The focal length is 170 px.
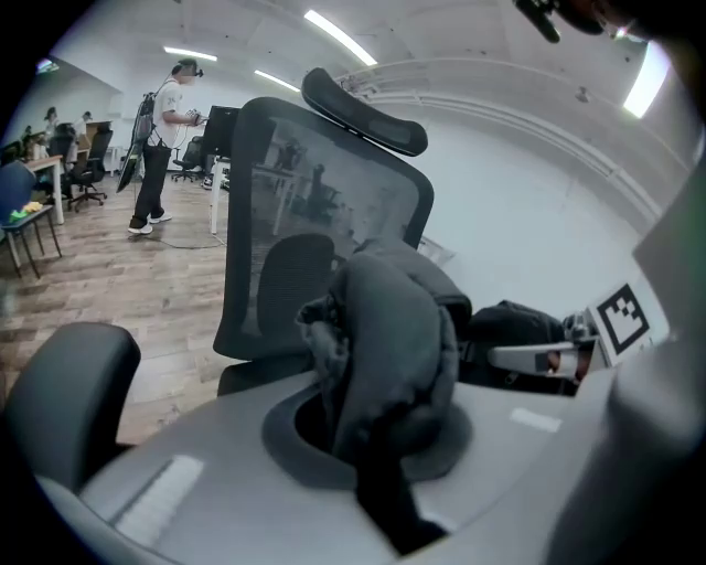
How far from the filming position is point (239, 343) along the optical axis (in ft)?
0.932

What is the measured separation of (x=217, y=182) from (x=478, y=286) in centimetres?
328.9

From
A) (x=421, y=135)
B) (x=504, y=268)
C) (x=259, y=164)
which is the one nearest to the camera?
(x=259, y=164)

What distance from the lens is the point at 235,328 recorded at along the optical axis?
0.872 feet

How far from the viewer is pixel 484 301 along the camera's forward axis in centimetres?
199.8

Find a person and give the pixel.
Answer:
(164, 144)

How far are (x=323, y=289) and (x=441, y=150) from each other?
316.2 cm

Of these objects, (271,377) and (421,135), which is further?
(421,135)

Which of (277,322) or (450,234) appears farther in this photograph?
(450,234)

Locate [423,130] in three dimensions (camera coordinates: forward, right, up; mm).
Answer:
(365, 192, 433)

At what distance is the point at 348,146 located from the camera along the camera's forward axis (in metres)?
0.308

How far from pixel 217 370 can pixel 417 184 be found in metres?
1.068

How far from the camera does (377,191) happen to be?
37.2cm

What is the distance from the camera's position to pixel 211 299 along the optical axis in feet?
2.715

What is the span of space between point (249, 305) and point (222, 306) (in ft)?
2.754

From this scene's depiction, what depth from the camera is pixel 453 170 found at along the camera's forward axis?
82.27 inches

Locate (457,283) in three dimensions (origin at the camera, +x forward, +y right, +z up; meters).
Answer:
(2.256, 1.497, -0.037)

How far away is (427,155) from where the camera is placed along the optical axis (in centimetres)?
230.6
